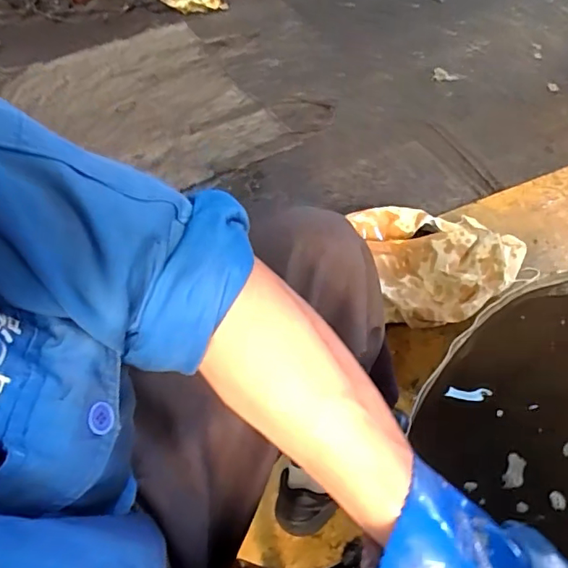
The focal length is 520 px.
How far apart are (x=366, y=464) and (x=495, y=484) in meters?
0.199

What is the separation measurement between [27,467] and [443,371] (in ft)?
1.241

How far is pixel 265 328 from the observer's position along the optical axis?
1.057 ft

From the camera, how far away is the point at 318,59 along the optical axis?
203.2 centimetres

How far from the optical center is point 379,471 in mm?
313

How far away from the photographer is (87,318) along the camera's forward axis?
0.296 m

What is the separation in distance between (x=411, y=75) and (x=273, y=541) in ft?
5.277

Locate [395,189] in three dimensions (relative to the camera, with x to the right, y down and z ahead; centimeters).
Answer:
(32.7, -26.6, 144.7)

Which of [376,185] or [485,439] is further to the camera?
[376,185]

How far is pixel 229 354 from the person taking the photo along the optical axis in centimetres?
33.2

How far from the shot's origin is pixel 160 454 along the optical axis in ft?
1.611

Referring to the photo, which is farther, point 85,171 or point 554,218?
point 554,218

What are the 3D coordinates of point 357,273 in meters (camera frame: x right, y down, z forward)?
(0.081, -0.010, 0.538)

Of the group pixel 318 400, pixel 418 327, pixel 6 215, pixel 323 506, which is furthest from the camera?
pixel 418 327

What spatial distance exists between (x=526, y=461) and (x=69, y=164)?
0.426 metres

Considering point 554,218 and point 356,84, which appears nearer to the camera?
point 554,218

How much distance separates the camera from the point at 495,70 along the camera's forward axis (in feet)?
5.696

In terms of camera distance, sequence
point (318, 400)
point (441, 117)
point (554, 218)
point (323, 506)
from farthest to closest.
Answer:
point (441, 117)
point (554, 218)
point (323, 506)
point (318, 400)

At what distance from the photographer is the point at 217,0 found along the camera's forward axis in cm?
256.5

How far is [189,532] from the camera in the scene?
19.44 inches

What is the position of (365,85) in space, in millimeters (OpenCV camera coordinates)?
(301, -690, 1801)

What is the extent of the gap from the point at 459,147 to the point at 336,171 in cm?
36.9

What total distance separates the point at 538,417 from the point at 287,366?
0.955 feet
